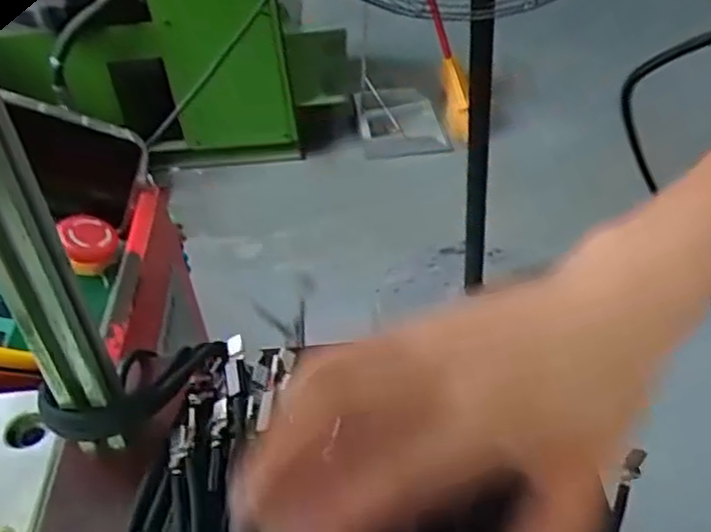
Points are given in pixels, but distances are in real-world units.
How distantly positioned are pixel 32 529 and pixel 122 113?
1778mm

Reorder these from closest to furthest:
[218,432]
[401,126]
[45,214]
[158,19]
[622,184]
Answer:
[45,214] → [218,432] → [622,184] → [158,19] → [401,126]

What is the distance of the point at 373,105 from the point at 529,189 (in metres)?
0.924

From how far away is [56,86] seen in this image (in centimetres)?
180.1

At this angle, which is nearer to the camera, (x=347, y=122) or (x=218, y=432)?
(x=218, y=432)

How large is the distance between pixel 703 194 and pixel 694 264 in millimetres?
30

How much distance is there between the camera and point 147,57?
7.762 ft

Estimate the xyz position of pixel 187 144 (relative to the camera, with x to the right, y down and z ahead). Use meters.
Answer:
(-0.502, -0.364, 2.221)

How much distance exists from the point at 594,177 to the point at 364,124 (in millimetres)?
855

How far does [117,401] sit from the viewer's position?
0.316 meters

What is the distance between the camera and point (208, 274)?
1.945m

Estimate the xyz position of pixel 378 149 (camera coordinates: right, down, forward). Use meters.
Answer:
(0.067, -0.345, 2.198)

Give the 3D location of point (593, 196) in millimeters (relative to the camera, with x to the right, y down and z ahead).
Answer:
(527, -154, 1645)

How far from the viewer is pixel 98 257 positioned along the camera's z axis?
1.675 ft

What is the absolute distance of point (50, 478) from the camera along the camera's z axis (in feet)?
1.041

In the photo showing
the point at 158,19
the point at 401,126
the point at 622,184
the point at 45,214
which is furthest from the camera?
the point at 401,126

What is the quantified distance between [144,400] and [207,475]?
1.89 inches

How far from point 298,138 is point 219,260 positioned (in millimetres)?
530

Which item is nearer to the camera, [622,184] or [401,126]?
[622,184]

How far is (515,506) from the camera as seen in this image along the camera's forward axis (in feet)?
0.770

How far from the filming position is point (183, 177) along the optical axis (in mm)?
2301

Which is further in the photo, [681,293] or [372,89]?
[372,89]

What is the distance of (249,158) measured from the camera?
7.761ft
